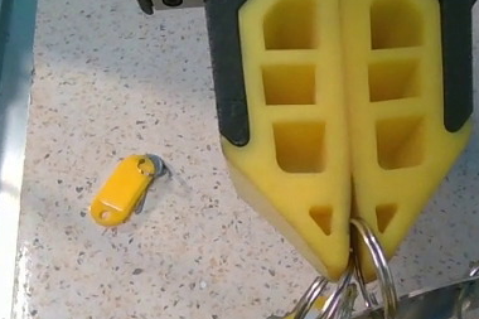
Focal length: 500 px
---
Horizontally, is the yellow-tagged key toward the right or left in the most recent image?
left
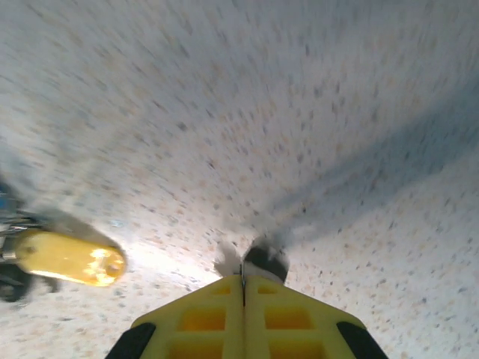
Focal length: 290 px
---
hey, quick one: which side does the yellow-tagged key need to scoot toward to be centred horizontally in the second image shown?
right
